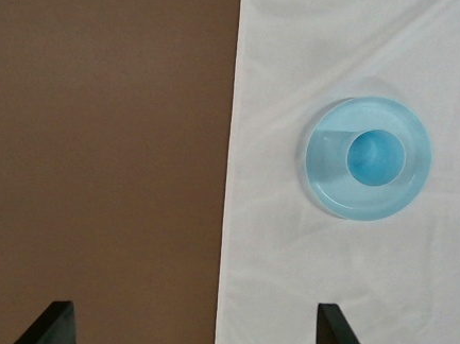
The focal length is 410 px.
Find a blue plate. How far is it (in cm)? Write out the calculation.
Position in the image: (368, 151)
Edge pixels: (305, 158), (430, 158)
Apparent span = 430 - 305 = 125 px
True span ≈ 18.6 cm
Depth = focal length · true span / apparent span = 410 · 18.6 / 125 = 61.0 cm
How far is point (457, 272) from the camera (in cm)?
64.1
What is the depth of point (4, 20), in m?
0.594
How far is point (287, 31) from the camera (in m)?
0.587
